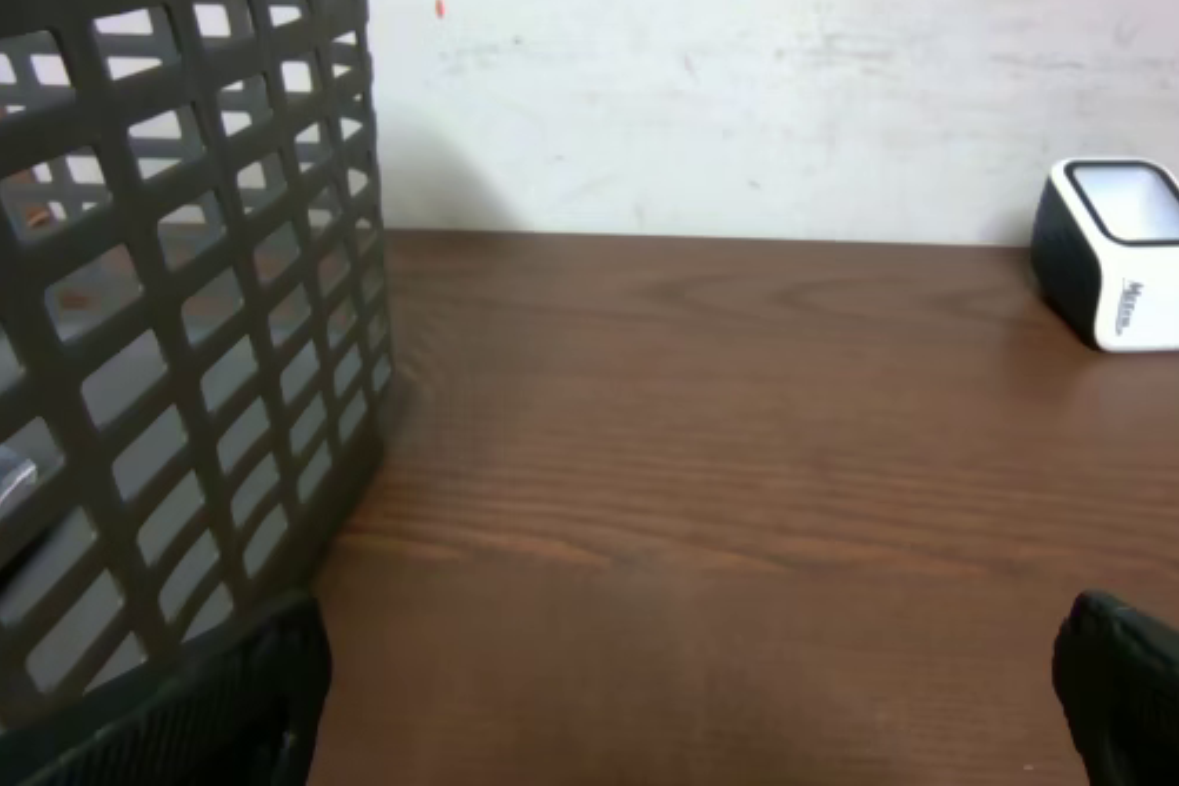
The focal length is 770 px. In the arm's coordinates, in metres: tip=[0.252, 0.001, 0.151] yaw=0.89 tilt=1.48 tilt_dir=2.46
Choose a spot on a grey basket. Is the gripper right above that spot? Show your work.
Grey basket: pixel (163, 337)
Going straight down, the gripper lands: below the image
Error right in the image ≈ -0.131 m
Error up in the image ≈ 0.101 m
Image right, in the arm's axes = (cos(yaw), sin(yaw)) = (cos(0.89), sin(0.89)) = (0.629, 0.777)
Image up, in the arm's axes = (-sin(yaw), cos(yaw)) = (-0.777, 0.629)
Move = error right · image right + error up · image up = -0.131 · (0.629, 0.777) + 0.101 · (-0.777, 0.629) = (-0.161, -0.038) m
Goal = tip + move = (0.252, 0.001) + (-0.161, -0.038) = (0.091, -0.037) m
Length of the move = √((-0.161)² + (-0.038)²) = 0.165 m
Lined up (within 0.02 m)? 0.165 ≥ 0.02, so no
